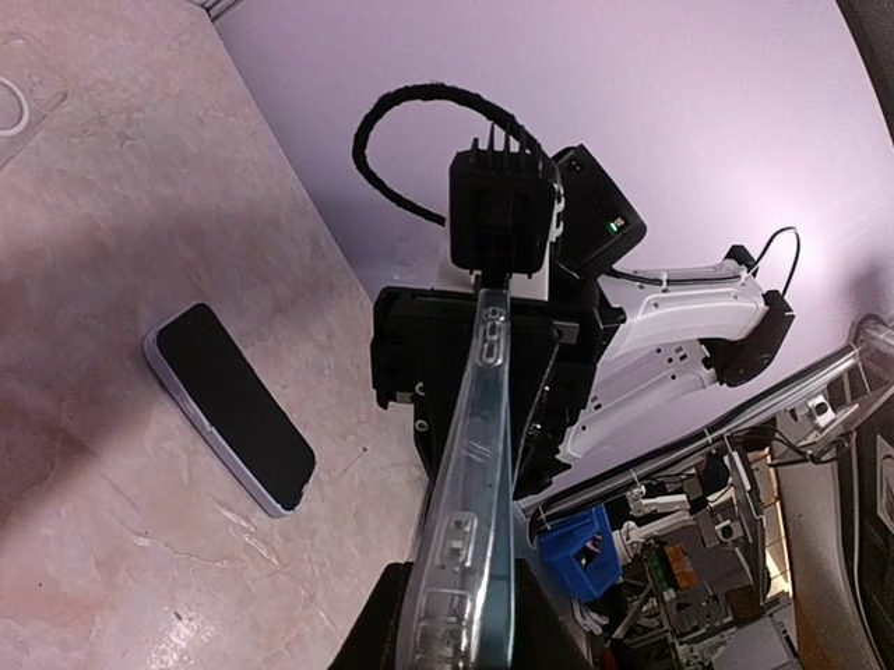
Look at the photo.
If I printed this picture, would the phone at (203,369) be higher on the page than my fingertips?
yes
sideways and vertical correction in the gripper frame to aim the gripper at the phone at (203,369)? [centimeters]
16 centimeters to the left / 6 centimeters down
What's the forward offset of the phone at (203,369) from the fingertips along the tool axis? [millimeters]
188 millimeters
